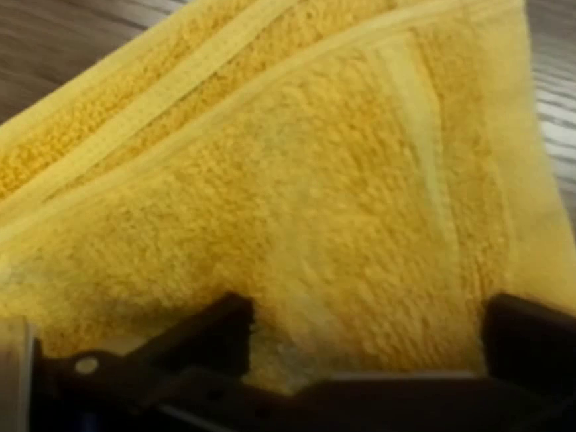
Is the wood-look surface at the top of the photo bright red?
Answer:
No, the wood-look surface is brownish grey.
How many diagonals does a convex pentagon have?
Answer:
A convex pentagon has five diagonals.
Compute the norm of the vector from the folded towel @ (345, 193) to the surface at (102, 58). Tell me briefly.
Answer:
The distance is about 7.7 cm.
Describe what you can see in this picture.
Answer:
A yellow towel, folded over, lies on a brownish-grey surface with a wood grain look and fills most of the view. Dark gripper parts reach in along the bottom edge, and the image is somewhat blurry.
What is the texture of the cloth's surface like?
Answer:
It is fuzzy and looped like terry cloth, with smoother flat bands near the edges.
